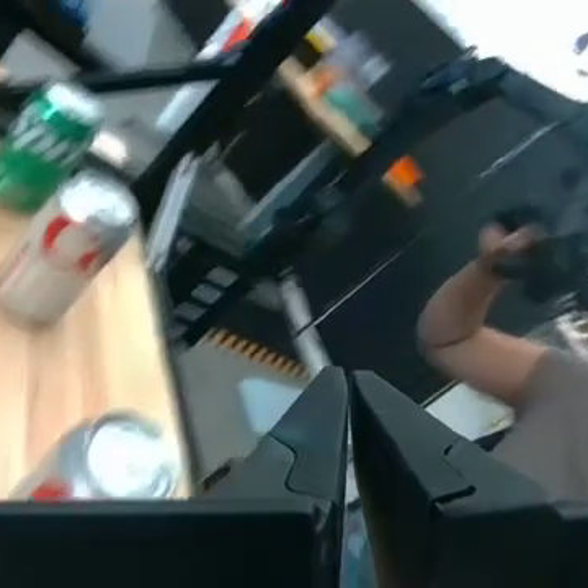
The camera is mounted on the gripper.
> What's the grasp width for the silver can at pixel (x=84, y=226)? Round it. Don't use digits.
two inches
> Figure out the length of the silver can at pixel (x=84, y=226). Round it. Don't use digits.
five inches
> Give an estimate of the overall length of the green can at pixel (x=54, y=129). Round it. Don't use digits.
five inches
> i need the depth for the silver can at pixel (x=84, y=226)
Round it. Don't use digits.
fifteen inches
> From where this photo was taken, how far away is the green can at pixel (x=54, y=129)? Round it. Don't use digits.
nineteen inches
